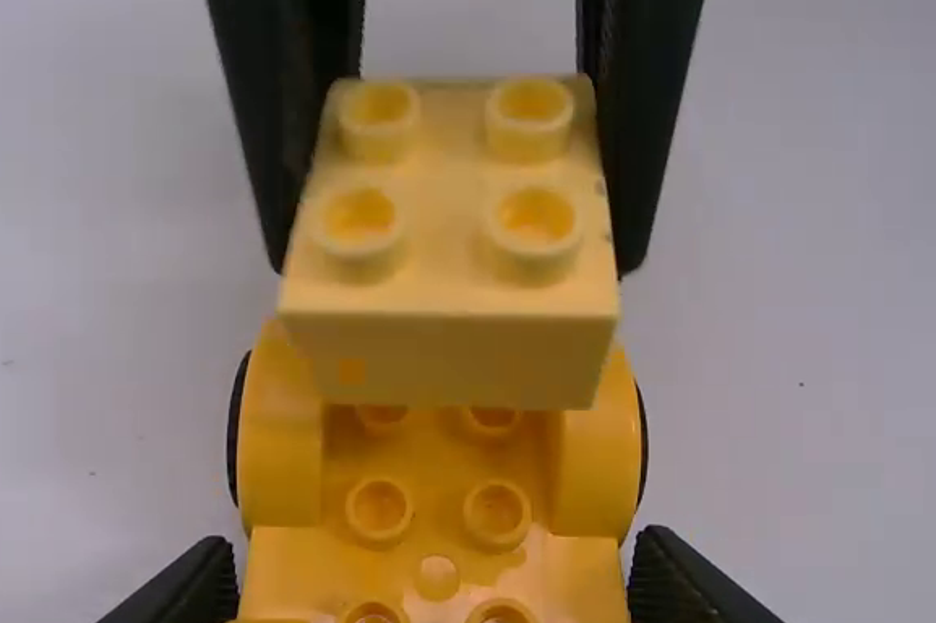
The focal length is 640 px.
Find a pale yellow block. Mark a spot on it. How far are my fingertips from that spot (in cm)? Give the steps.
Where the fingertips would meet: at (434, 568), depth ≈ 9.5 cm
Pale yellow block: at (450, 253), depth ≈ 6.3 cm
Forward = object depth - fingertip depth = 6.3 - 9.5 = -3.2 cm
Right of the fingertips ≈ 0.1 cm
Down from the fingertips ≈ -4.3 cm
Straight-line distance = √(forward² + right² + down²) = √((-3.2)² + 0.1² + (-4.3)²) = 5.4 cm
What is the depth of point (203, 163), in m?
0.169
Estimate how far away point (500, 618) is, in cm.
8.2
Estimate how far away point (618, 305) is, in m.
0.059
